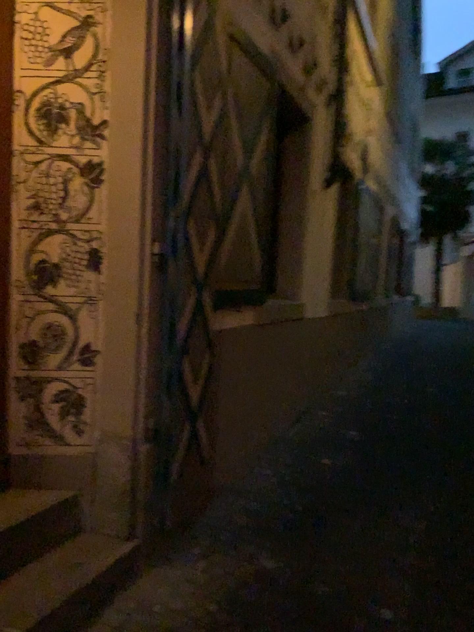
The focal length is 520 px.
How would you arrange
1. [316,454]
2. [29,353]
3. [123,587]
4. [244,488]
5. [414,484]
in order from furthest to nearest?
[316,454] → [414,484] → [244,488] → [29,353] → [123,587]

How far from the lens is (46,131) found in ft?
7.17

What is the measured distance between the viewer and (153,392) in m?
2.26

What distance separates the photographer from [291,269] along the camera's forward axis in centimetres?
450

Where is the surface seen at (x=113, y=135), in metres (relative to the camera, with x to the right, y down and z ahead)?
(-0.51, -0.72, 2.16)

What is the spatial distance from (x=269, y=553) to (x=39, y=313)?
152 centimetres

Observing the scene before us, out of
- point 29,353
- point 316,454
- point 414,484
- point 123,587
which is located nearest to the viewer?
point 123,587

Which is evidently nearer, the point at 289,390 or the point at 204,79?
the point at 204,79

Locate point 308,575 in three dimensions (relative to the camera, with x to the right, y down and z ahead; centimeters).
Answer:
(32, 118, 231)

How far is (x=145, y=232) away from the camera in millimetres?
2176

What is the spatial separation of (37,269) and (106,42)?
98 cm

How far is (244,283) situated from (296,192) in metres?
1.58

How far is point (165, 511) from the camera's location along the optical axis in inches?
90.8

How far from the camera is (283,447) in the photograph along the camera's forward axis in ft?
12.6

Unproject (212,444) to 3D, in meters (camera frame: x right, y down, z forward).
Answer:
(-0.12, 0.71, 2.76)

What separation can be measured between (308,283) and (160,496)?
2744 millimetres

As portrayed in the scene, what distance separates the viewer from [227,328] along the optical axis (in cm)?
294

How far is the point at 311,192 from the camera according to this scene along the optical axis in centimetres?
445

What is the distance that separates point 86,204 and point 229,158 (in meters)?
0.86

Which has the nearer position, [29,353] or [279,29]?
[29,353]

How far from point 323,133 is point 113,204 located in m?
2.87

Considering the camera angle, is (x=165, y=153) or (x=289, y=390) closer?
(x=165, y=153)

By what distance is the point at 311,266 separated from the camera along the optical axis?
182 inches
